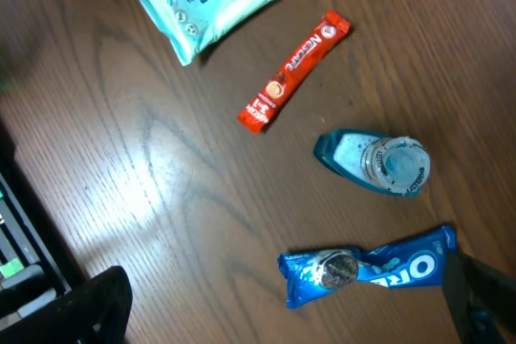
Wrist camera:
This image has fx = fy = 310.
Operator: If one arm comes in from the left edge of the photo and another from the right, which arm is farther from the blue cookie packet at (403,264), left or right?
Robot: Left
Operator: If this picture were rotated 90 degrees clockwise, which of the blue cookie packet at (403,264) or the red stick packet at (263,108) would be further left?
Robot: The blue cookie packet
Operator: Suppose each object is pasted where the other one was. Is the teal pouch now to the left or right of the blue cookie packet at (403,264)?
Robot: Right
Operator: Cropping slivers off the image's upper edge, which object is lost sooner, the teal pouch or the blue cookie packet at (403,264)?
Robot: The teal pouch
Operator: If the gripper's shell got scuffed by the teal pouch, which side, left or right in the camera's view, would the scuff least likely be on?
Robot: Right
